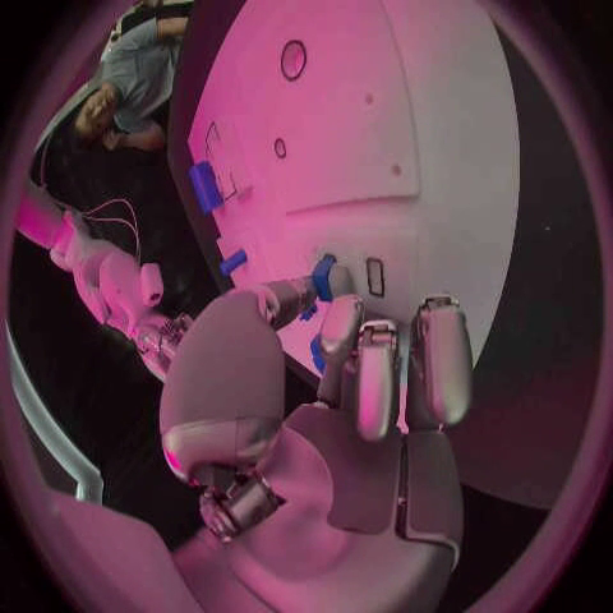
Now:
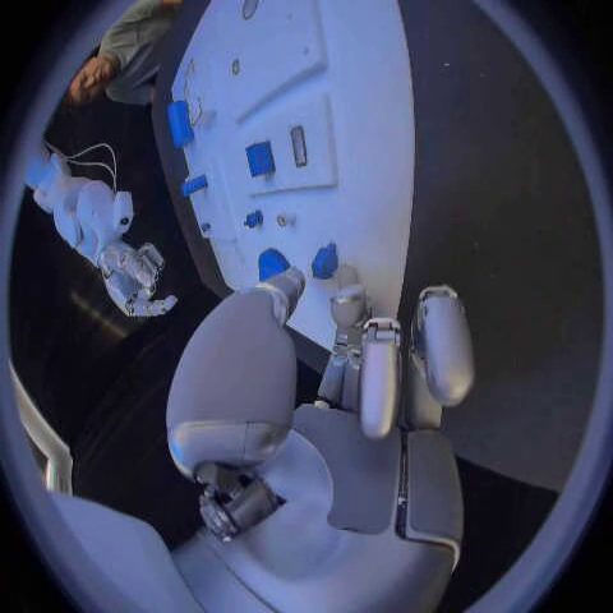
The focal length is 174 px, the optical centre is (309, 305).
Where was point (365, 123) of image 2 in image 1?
[455, 273]
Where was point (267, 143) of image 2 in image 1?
[333, 258]
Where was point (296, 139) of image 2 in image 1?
[373, 270]
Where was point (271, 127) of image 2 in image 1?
[337, 238]
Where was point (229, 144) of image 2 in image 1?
[274, 231]
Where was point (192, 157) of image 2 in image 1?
[223, 222]
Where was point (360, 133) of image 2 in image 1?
[448, 281]
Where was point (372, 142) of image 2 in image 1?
[458, 293]
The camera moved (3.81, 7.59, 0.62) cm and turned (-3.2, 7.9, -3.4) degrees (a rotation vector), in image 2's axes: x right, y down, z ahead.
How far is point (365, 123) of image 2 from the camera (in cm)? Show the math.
Same point in image 1: (455, 273)
Lens distortion: too large to triangulate
Depth ≈ 8.1 cm
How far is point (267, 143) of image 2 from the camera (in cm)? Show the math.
Same point in image 1: (333, 258)
Lens distortion: too large to triangulate
Depth ≈ 12.1 cm
